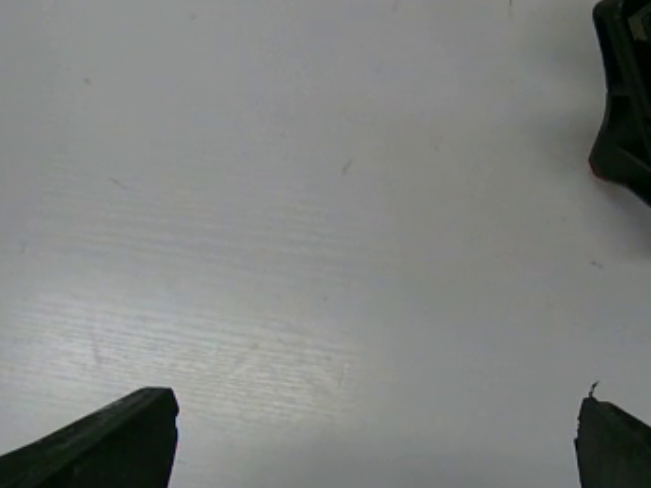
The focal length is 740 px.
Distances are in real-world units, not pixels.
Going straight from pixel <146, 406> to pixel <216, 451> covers 237mm.
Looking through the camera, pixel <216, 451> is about 363mm away.
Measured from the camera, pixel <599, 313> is 382mm away.
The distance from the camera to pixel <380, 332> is 378mm.
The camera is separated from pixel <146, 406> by 138mm.
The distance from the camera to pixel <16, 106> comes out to 403mm.
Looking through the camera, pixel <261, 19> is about 418mm away.
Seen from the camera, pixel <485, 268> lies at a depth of 387mm.
